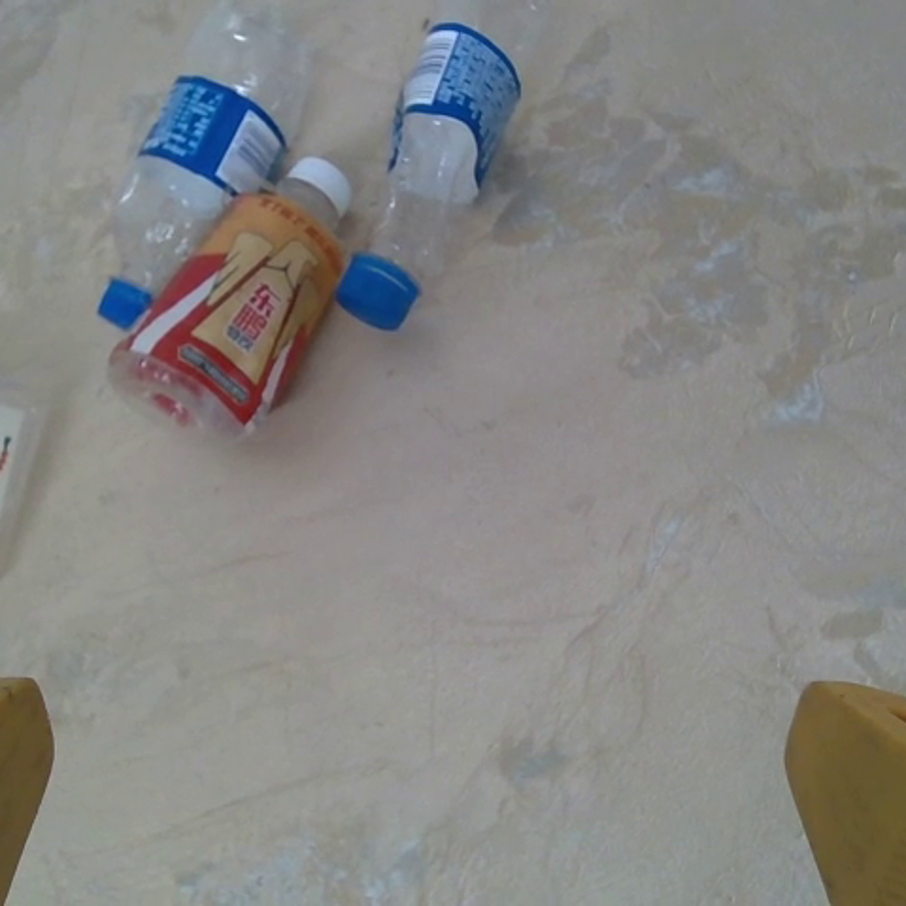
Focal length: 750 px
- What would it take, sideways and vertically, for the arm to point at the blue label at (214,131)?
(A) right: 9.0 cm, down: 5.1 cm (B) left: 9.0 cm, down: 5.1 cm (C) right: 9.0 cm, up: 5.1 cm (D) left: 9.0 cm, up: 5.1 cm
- (D)
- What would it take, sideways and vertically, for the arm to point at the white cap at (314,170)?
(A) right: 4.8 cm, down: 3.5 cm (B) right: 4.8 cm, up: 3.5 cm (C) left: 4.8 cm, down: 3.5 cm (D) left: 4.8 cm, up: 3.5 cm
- (D)
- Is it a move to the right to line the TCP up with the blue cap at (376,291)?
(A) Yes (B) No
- (B)
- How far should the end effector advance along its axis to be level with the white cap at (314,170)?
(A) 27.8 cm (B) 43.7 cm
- (A)
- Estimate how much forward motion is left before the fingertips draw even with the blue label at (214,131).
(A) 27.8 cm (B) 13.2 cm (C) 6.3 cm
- (A)
